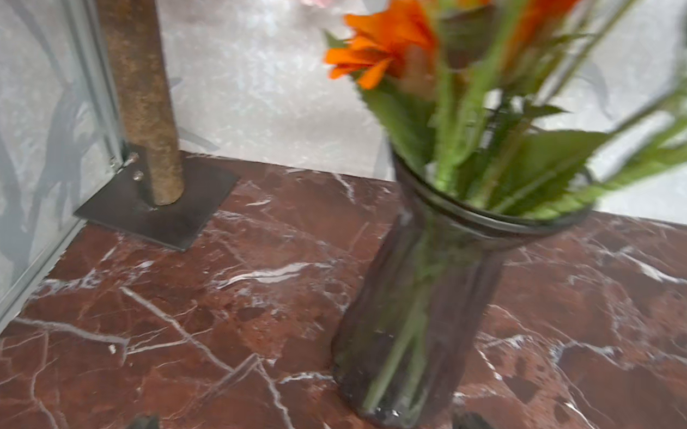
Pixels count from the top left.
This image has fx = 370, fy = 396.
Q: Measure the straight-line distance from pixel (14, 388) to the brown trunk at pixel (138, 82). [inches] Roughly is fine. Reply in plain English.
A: From pixel (14, 388) to the brown trunk at pixel (138, 82) it is 10 in.
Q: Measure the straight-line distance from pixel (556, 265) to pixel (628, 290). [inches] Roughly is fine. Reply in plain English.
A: From pixel (556, 265) to pixel (628, 290) it is 3 in.
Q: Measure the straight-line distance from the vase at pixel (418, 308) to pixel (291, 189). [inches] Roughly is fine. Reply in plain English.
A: From the vase at pixel (418, 308) to pixel (291, 189) it is 12 in.
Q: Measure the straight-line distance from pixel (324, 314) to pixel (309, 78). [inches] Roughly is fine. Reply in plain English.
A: From pixel (324, 314) to pixel (309, 78) it is 11 in.
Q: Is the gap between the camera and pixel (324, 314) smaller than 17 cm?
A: no
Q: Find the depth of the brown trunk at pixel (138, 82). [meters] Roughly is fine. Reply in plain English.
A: The brown trunk at pixel (138, 82) lies at roughly 0.33 m from the camera.
